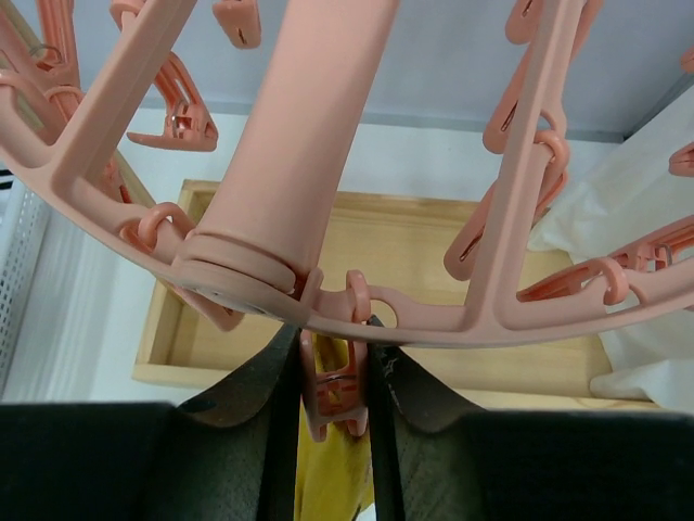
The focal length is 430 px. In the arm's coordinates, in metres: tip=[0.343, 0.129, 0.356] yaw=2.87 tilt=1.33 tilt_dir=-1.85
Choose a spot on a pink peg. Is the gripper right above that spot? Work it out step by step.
Pink peg: at (331, 391)
Spot straight below the gripper: (335, 424)
Gap right in the picture ≈ -0.002 m
Gap up in the picture ≈ -0.026 m (measured in the arm's xy plane; from this camera angle, the point appears above the landing spot)
Picture right, in the arm's axes = (cos(yaw), sin(yaw)) = (cos(2.87), sin(2.87)) = (-0.963, 0.268)
Picture up, in the arm's axes = (-sin(yaw), cos(yaw)) = (-0.268, -0.963)
Move = gap right * picture right + gap up * picture up = -0.002 * (-0.963, 0.268) + (-0.026) * (-0.268, -0.963) = (0.009, 0.025) m
Target = tip + move = (0.343, 0.129) + (0.009, 0.025) = (0.352, 0.154) m
Length of the move = sqrt(0.009^2 + 0.025^2) = 0.027 m
Lined up (within 0.02 m)? 0.027 >= 0.02, so no
